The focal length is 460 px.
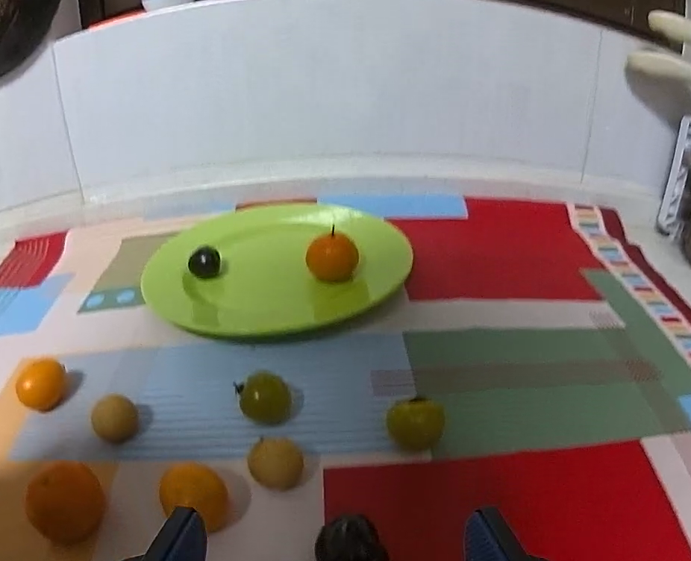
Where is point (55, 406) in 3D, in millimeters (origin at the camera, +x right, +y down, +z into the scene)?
(-191, 73, 251)

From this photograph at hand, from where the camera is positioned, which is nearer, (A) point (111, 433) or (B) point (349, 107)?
(A) point (111, 433)

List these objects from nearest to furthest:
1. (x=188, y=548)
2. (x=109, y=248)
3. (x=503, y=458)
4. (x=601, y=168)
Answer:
(x=188, y=548)
(x=503, y=458)
(x=109, y=248)
(x=601, y=168)

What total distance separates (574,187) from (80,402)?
536 millimetres

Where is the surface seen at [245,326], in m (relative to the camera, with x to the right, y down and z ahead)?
(-0.065, 0.029, 0.293)

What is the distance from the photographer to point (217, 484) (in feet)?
0.58

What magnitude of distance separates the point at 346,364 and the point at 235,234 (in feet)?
0.68

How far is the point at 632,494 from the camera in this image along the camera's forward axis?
0.19m

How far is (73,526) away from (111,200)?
403 millimetres

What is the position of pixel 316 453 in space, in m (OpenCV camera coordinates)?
(-0.015, 0.087, 0.221)

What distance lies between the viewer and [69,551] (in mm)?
162

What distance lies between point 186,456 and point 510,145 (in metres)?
0.45

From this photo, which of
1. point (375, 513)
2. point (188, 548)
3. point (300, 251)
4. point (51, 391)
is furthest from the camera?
point (300, 251)

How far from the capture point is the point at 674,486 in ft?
0.62

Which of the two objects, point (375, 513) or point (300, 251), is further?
point (300, 251)

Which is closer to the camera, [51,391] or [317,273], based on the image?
[51,391]

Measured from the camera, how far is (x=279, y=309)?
0.33 metres

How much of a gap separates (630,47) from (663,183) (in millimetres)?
189

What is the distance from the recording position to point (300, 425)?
0.777ft

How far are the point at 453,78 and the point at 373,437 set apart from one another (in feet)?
1.25

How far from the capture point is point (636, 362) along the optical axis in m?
0.28

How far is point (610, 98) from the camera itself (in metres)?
0.45

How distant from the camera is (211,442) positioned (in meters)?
0.23
